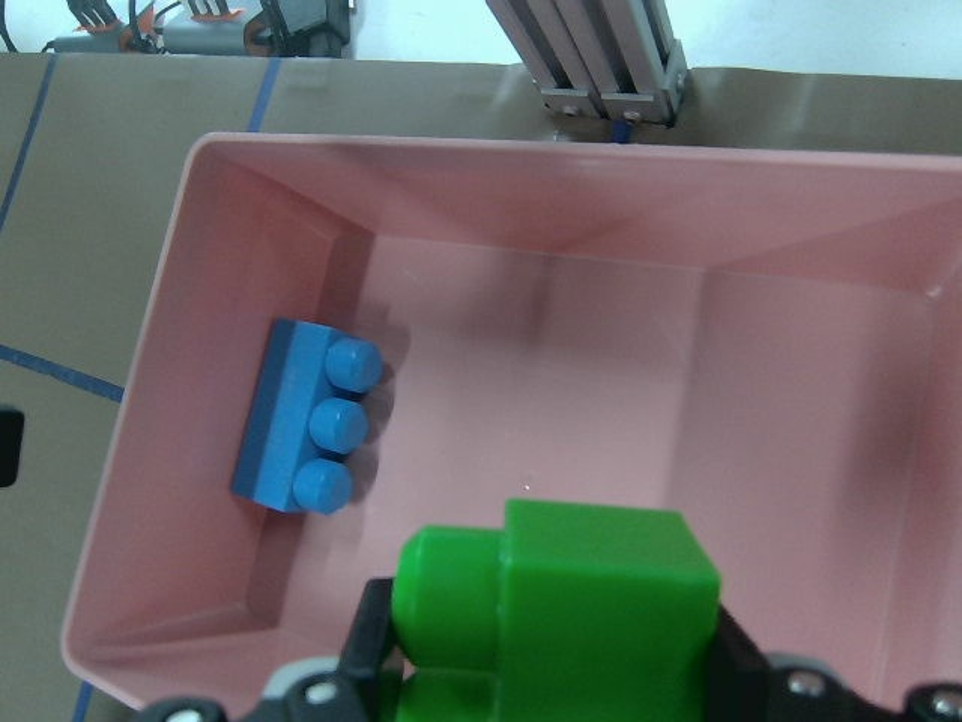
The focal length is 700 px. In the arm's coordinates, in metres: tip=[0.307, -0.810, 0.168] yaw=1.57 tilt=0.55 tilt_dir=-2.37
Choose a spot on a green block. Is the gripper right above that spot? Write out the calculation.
Green block: pixel (579, 609)
Where the gripper would land: (535, 612)
Error right in the picture: about 0.020 m
Error up in the picture: about 0.003 m
Picture right, in the arm's axes = (cos(yaw), sin(yaw)) = (cos(1.57), sin(1.57)) = (0.001, 1.000)
Picture up, in the arm's axes = (-sin(yaw), cos(yaw)) = (-1.000, 0.001)
Move = error right * picture right + error up * picture up = 0.020 * (0.001, 1.000) + 0.003 * (-1.000, 0.001) = (-0.003, 0.020) m
Goal = tip + move = (0.307, -0.810) + (-0.003, 0.020) = (0.304, -0.790) m
Length of the move = sqrt((-0.003)^2 + 0.020^2) = 0.02022 m
Lined up (within 0.02 m)? 0.02022 >= 0.02, so no
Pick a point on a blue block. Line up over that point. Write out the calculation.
Blue block: pixel (305, 421)
Where the gripper would land: (535, 612)
Error right in the picture: about -0.163 m
Error up in the picture: about 0.081 m
Picture right, in the arm's axes = (cos(yaw), sin(yaw)) = (cos(1.57), sin(1.57)) = (0.001, 1.000)
Picture up, in the arm's axes = (-sin(yaw), cos(yaw)) = (-1.000, 0.001)
Move = error right * picture right + error up * picture up = -0.163 * (0.001, 1.000) + 0.081 * (-1.000, 0.001) = (-0.081, -0.163) m
Goal = tip + move = (0.307, -0.810) + (-0.081, -0.163) = (0.226, -0.973) m
Length of the move = sqrt((-0.081)^2 + (-0.163)^2) = 0.182 m
Lined up before the move (within 0.02 m)? 0.182 >= 0.02, so no
